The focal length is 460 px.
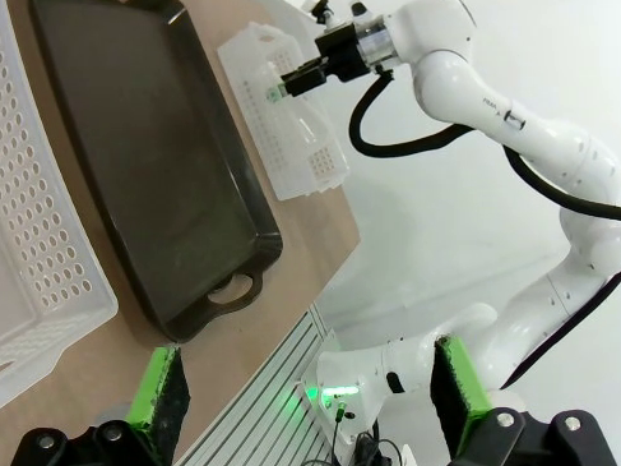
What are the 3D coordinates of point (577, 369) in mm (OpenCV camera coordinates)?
(1065, 551, 1581)

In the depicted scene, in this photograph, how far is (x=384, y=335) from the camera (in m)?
1.904

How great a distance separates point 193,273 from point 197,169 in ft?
0.446

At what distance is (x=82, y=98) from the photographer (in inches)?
15.36

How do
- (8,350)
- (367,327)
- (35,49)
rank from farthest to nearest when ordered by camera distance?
(367,327) > (35,49) > (8,350)

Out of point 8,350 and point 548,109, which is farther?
point 548,109

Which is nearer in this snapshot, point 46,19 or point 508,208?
point 46,19

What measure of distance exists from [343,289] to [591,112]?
3.986 feet

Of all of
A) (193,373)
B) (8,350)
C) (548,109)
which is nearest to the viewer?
(8,350)

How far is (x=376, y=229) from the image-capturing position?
1.816 meters

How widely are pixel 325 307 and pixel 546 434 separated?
1.892 meters

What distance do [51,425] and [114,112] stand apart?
0.302m

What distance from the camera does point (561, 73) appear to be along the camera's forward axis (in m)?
1.424

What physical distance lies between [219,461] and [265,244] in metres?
0.330

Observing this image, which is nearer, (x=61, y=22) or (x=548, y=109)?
(x=61, y=22)

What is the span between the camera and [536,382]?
1.637 meters

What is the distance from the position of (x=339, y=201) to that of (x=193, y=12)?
530mm

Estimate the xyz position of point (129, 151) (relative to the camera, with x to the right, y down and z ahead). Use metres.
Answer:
(-0.182, -0.081, 0.434)

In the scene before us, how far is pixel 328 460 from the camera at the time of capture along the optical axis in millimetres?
924

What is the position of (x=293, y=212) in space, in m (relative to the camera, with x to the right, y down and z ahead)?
(-0.028, -0.034, 0.775)

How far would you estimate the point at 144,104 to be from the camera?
47.8 centimetres

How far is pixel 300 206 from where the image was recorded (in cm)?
80.7

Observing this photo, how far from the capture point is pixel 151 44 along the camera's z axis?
523 millimetres
